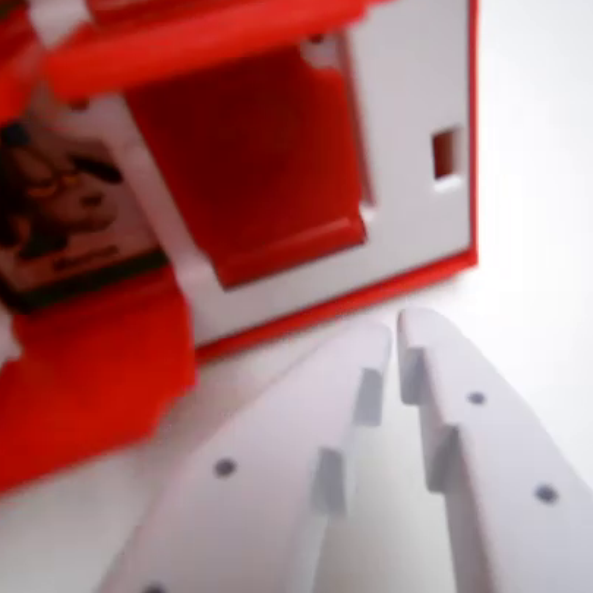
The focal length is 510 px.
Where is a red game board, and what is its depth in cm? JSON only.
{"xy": [431, 255], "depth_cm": 9.3}
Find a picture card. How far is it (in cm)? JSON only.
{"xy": [43, 204], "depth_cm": 7.5}
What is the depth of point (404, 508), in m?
0.10
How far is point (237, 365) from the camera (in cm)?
10.0
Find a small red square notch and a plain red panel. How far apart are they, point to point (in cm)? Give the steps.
Small red square notch: pixel (445, 153), depth ≈ 8.2 cm
Plain red panel: pixel (255, 160), depth ≈ 7.3 cm
Offset in the image plane ≈ 2.9 cm
Depth offset = 8.2 − 7.3 = 0.9 cm
Total distance = √(offset in the image plane² + depth offset²) = √(2.9² + 0.9²) = 3.0 cm
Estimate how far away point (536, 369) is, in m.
0.10
